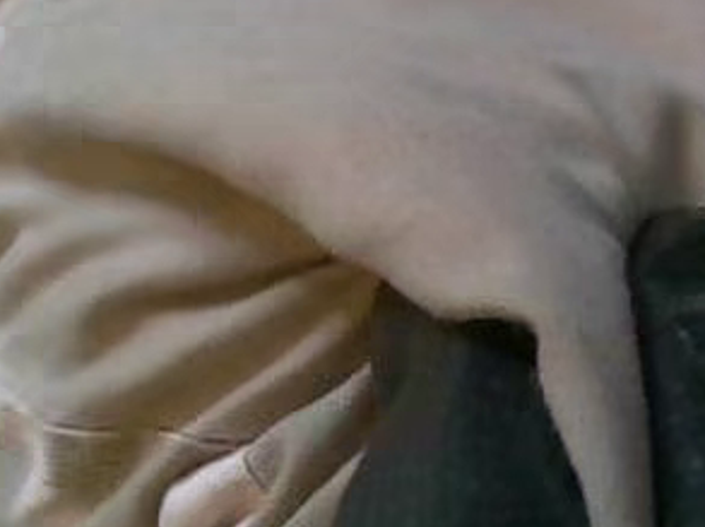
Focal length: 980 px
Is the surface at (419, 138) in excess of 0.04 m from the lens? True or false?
true
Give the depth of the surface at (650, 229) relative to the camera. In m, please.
0.074
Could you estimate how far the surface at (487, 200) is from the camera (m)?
0.072
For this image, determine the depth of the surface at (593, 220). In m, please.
0.073
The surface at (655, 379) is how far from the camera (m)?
0.062
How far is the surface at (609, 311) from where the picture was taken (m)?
0.066
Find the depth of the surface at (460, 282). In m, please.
0.067
